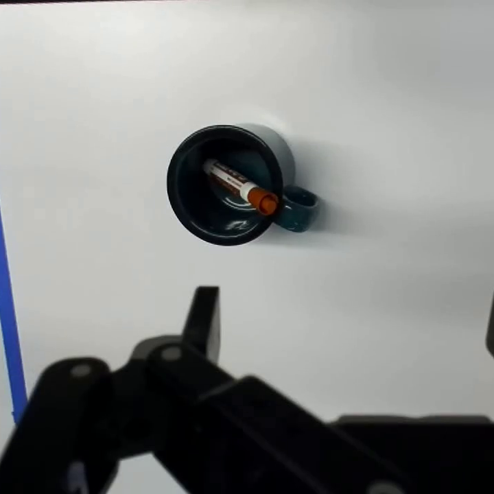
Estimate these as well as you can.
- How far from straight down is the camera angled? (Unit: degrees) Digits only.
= 23
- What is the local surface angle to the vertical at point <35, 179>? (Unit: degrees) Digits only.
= 90
